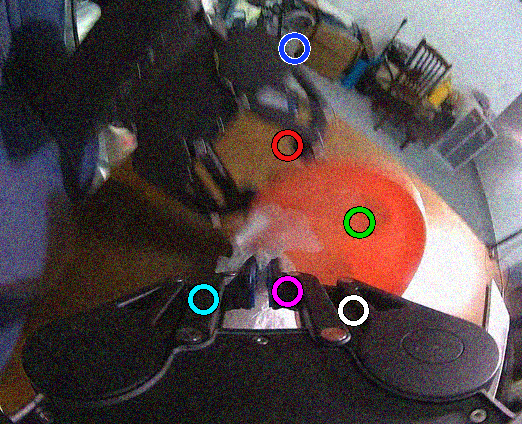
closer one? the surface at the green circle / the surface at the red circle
surface at the green circle
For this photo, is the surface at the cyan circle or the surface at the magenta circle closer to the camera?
surface at the cyan circle
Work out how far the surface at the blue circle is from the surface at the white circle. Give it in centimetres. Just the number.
234.9
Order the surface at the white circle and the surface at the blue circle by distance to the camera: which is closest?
surface at the white circle
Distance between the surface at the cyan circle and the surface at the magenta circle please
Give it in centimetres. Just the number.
3.7
